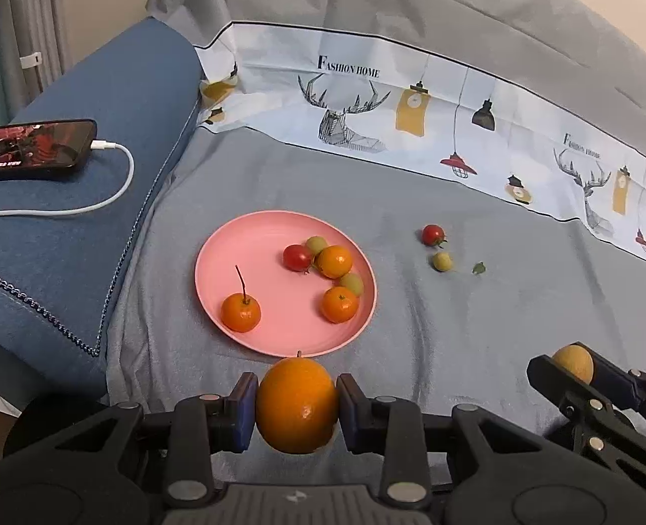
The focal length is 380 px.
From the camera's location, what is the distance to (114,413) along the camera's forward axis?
82 millimetres

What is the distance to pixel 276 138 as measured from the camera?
604 millimetres

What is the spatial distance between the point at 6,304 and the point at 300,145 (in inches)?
20.15

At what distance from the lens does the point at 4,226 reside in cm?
20.7

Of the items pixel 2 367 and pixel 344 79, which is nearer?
pixel 2 367

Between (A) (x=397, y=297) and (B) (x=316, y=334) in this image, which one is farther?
(A) (x=397, y=297)

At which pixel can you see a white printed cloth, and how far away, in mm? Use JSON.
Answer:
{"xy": [460, 121], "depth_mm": 722}

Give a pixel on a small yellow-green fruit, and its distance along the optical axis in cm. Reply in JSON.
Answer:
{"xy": [442, 261], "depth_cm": 48.3}

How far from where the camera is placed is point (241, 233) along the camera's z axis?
0.440 m

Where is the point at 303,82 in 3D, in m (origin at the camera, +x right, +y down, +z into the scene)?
(-0.034, -0.360, 0.683)

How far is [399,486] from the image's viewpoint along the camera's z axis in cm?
6.0

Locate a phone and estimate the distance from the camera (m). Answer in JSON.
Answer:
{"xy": [18, 146], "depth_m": 0.242}

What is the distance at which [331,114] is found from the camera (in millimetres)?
655

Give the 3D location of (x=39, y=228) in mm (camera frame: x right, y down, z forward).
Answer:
(-217, -32, 227)

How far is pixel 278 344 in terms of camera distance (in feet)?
1.203

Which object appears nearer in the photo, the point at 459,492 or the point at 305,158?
the point at 459,492

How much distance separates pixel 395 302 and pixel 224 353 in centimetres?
20.9

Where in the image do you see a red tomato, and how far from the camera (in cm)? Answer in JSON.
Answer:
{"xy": [432, 234], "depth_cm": 51.1}

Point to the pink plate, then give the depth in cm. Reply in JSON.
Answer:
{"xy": [234, 246], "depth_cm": 42.9}

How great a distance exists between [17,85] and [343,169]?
0.731 m

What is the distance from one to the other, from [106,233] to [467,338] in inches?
16.14

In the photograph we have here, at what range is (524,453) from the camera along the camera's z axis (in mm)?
65
